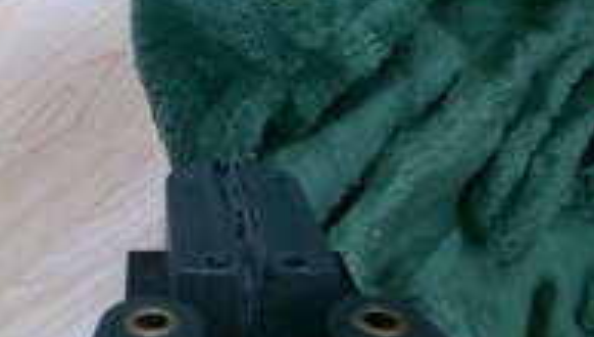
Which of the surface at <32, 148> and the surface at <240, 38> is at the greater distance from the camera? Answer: the surface at <32, 148>
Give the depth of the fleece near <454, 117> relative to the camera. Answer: 16.1 centimeters
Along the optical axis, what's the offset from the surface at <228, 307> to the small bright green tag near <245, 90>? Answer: not found
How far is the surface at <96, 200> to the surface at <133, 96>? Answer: 5.2 centimeters
